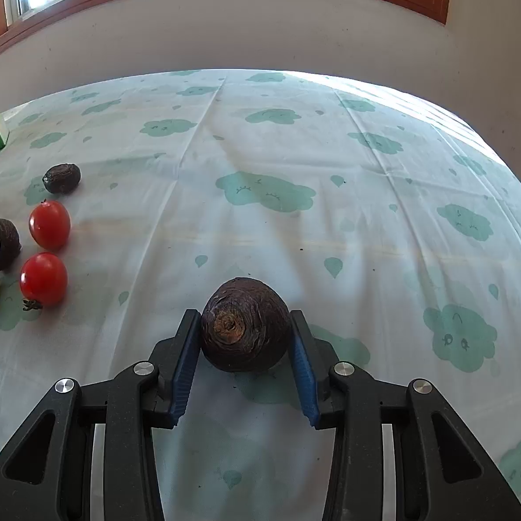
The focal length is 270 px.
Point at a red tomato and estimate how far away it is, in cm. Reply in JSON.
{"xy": [49, 222], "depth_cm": 14.4}
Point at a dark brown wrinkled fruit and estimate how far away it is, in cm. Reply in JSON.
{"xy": [246, 331], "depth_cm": 10.0}
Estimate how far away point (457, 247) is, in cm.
16.0
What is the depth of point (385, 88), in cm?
41.1
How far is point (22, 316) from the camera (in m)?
0.12
